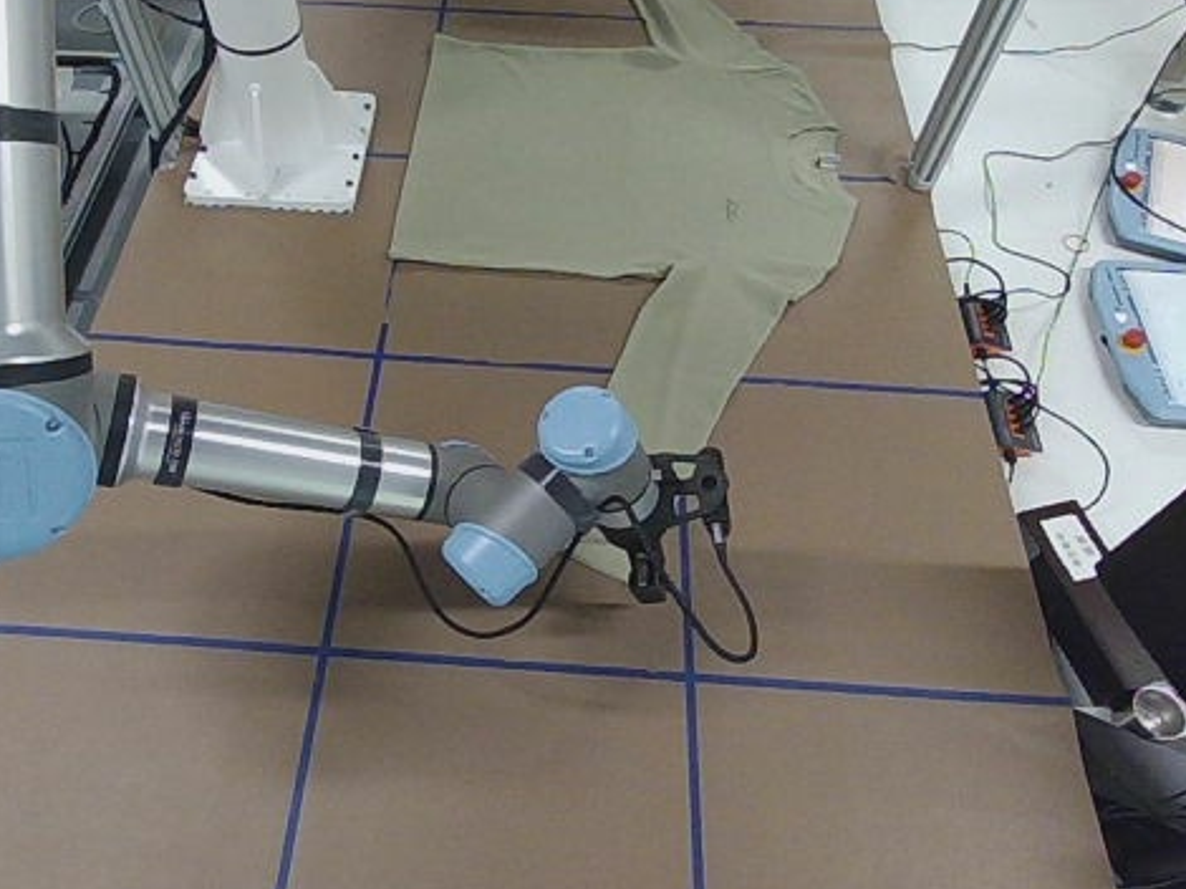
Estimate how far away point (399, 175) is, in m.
1.448
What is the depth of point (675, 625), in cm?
104.1
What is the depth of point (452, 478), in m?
0.862
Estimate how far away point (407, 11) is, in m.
1.708
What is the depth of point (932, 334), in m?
1.277
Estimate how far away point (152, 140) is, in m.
1.436
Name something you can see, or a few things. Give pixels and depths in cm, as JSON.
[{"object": "orange black connector block", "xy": [987, 327], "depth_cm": 137.5}]
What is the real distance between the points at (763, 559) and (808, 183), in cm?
64.9
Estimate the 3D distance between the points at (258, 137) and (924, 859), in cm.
122.0
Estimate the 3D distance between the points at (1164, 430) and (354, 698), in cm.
116.1
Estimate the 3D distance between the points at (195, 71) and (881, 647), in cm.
119.3
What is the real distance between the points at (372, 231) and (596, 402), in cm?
72.8
